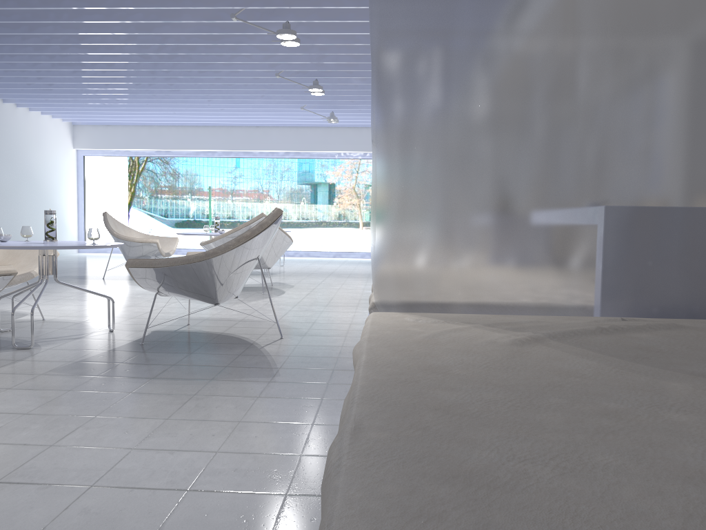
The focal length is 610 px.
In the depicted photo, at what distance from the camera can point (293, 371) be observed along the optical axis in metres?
2.78

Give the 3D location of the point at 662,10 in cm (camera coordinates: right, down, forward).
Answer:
(99, -82, 196)

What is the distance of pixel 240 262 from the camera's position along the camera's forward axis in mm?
3364

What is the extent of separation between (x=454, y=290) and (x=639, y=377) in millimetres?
952

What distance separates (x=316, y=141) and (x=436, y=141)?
9.63m

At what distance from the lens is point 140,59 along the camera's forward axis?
693cm

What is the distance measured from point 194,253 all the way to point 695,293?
2947mm

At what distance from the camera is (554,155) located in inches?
80.1

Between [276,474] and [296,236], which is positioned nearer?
[276,474]

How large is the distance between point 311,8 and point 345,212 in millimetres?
7932

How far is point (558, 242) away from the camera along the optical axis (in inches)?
80.2

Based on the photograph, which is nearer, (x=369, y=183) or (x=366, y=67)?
(x=366, y=67)

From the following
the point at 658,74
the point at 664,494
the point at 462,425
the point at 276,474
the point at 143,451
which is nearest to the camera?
the point at 664,494

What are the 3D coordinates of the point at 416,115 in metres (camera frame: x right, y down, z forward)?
(0.21, -0.50, 2.04)

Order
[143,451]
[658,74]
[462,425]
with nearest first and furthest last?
[462,425]
[143,451]
[658,74]

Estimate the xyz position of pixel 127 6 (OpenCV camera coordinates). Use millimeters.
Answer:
(-1898, -2177, 5156)

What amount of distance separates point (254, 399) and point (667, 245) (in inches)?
61.4

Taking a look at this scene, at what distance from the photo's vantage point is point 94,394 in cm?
236

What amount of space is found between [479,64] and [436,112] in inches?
8.2

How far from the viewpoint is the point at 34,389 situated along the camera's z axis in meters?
2.42

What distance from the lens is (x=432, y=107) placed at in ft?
6.65

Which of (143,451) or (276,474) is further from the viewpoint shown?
(143,451)

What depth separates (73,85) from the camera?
841 cm
